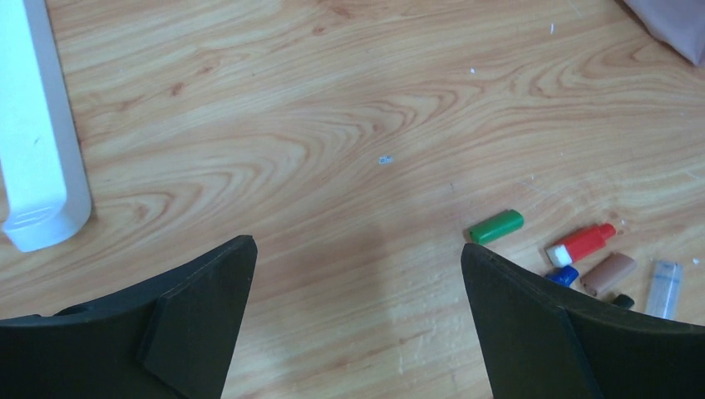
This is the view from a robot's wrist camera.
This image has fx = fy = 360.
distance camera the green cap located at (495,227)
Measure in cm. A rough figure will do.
21 centimeters.
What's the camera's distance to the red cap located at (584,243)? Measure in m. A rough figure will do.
0.21 meters.
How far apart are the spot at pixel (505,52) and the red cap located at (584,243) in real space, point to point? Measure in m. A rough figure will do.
0.13 meters.
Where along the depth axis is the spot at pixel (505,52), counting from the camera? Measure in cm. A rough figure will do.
23 centimeters.
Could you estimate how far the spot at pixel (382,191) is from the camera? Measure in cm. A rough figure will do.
22 centimeters.
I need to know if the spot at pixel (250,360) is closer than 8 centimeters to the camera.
No.
